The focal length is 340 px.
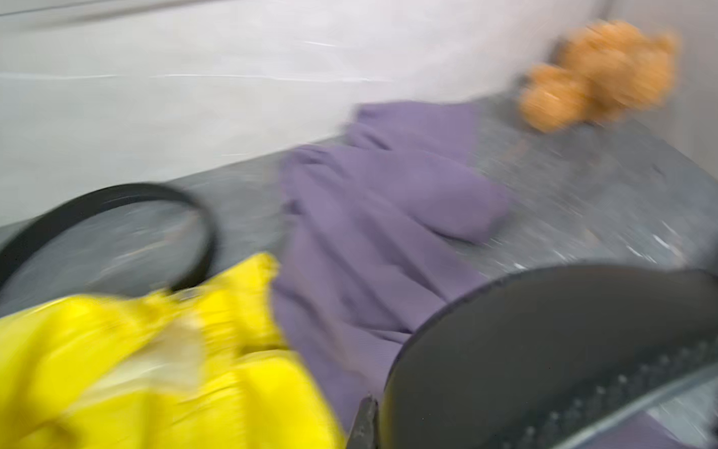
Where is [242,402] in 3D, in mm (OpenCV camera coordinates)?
(-97, 142, 296)

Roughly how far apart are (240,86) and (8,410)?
16.12 inches

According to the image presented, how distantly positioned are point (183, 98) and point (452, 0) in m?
0.43

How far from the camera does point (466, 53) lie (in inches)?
23.73

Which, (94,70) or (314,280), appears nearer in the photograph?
(314,280)

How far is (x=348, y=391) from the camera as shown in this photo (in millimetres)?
326

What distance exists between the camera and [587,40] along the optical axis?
22.64 inches

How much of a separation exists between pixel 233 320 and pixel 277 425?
129mm

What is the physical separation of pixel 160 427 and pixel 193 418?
0.02m

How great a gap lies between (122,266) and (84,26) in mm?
264

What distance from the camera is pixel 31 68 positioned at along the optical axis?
0.43 metres

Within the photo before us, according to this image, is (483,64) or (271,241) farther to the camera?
(483,64)

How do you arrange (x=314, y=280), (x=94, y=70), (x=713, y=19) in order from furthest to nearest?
(x=713, y=19), (x=94, y=70), (x=314, y=280)

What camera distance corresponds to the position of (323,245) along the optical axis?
1.372 feet

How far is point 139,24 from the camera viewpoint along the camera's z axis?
0.43 m

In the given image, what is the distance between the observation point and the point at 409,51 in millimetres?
565

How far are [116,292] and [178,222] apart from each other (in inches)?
4.32

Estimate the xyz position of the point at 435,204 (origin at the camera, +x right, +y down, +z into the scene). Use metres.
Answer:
(0.108, -0.026, 0.462)

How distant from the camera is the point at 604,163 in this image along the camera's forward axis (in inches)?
20.78

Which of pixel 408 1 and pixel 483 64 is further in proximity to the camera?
pixel 483 64

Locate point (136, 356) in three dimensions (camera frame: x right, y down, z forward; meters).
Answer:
(-0.183, 0.103, 0.299)

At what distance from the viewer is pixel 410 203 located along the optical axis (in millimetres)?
465

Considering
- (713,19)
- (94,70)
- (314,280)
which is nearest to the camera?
(314,280)
